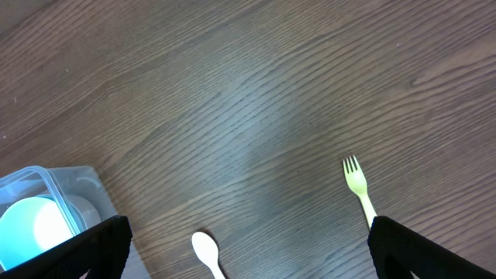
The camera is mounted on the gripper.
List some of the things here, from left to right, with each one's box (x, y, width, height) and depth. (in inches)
- clear plastic container: [0, 166, 150, 112], 12.5 in
- light blue cup: [0, 197, 72, 73], 14.4 in
- white spoon: [191, 232, 35, 47], 14.6 in
- green fork: [343, 156, 34, 73], 13.8 in

